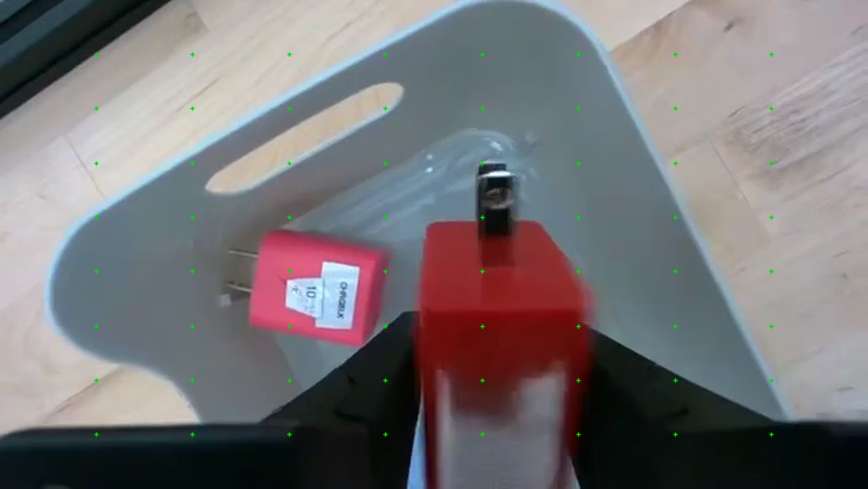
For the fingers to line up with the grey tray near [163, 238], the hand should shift 7.8cm to the left.
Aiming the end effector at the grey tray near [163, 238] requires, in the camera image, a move up.
